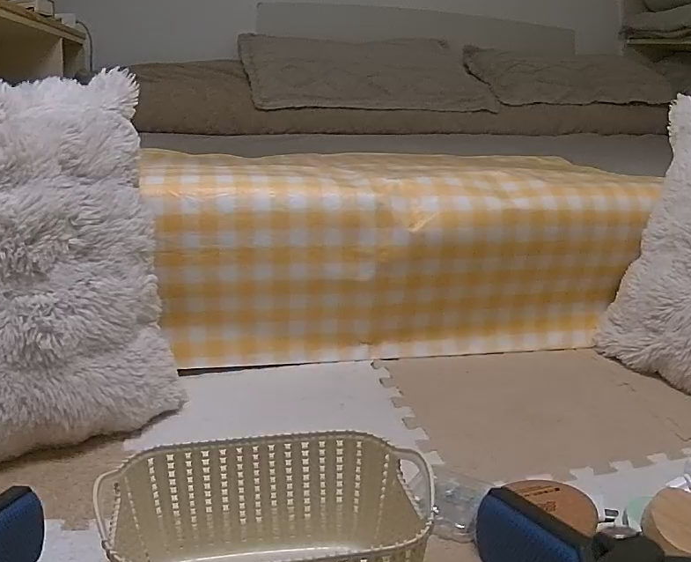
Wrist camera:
Input: How much deeper does the spot at pixel 679,12 sit in the image than the spot at pixel 332,271 (m)?
Output: 1.18
Input: The spot at pixel 71,59 is less than 2.8m from camera, true? (yes/no)
Output: Yes
Input: Can you estimate how far the spot at pixel 332,271 is from the spot at pixel 423,130 (m)?
Output: 1.22
